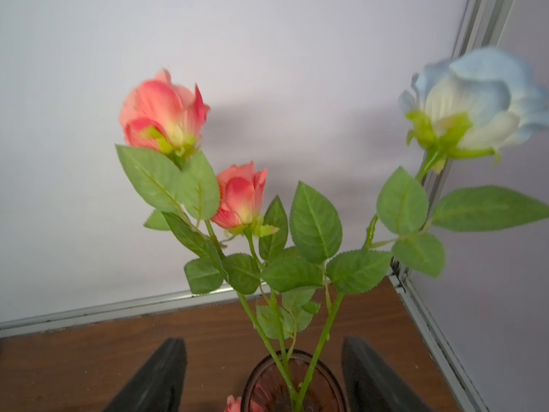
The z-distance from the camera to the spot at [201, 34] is 277 mm.
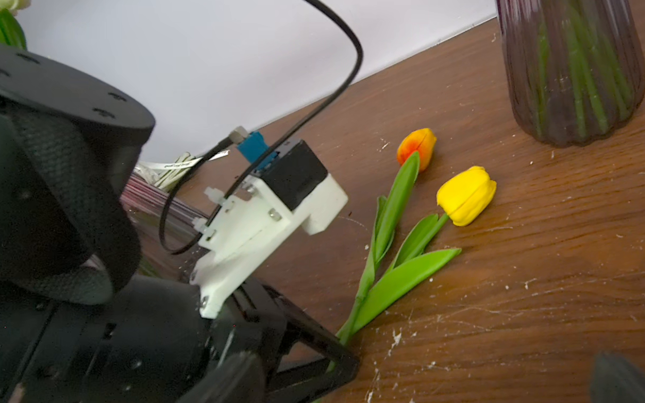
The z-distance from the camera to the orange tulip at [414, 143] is 343 mm.
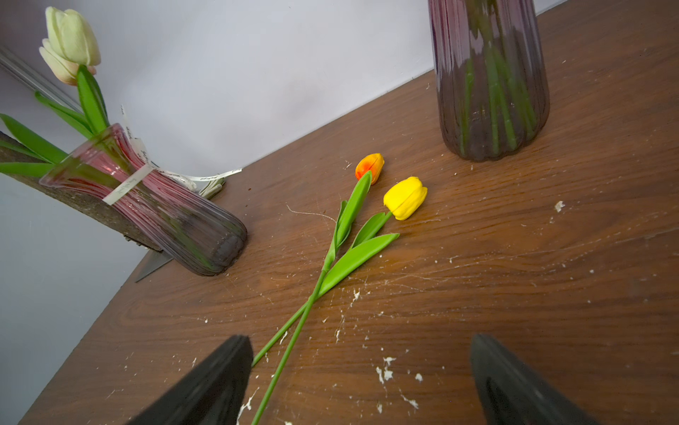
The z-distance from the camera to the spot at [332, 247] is 278 mm.
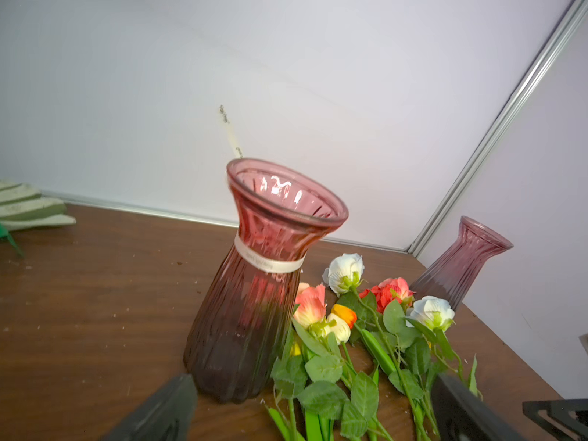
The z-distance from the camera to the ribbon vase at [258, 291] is 202 mm.
